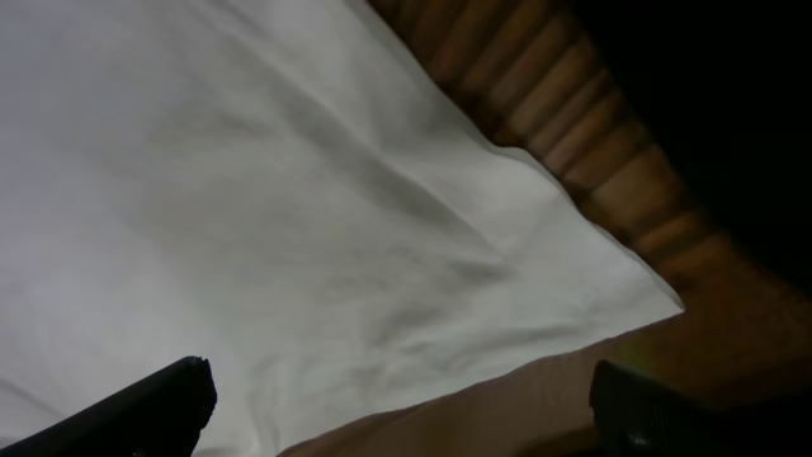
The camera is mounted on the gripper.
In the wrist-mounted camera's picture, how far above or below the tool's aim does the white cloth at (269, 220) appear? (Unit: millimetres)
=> 15 millimeters up
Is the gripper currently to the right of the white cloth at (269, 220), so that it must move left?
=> yes
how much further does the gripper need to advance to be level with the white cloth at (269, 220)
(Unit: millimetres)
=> 57 millimeters
